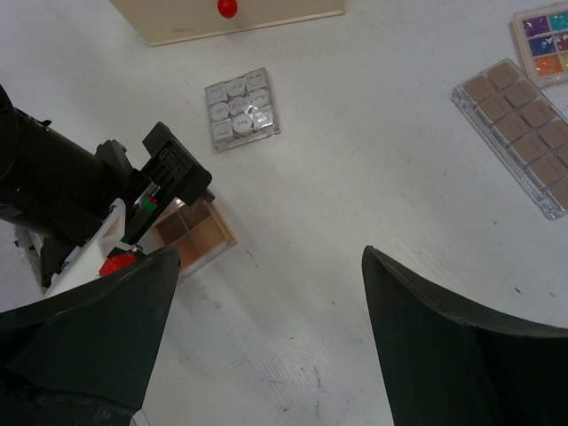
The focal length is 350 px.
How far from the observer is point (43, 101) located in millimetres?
420

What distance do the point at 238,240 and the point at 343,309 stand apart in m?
0.11

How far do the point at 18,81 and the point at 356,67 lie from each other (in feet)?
1.40

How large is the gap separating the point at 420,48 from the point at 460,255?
0.626 ft

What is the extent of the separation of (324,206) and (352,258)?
51mm

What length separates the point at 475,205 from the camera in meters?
0.27

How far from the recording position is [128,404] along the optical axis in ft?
0.34

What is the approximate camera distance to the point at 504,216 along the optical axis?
0.26 m

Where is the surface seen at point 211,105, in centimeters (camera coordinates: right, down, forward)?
(-7.2, -11.3, 34.6)

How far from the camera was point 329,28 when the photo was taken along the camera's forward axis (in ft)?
1.13

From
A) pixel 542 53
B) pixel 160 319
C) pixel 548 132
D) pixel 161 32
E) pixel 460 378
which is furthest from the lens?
pixel 161 32

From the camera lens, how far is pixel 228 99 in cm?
34.3

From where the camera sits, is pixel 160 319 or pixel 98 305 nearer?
pixel 98 305

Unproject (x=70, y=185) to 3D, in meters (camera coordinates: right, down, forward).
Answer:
(-0.117, -0.018, 0.189)

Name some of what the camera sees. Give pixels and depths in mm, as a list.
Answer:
- silver nine-pan palette [241, 108]: 336 mm
- multicolour palette [544, 35]: 286 mm
- long brown palette [519, 133]: 266 mm

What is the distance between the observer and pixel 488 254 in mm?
260

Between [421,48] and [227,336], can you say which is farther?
[421,48]

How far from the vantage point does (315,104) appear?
0.33m
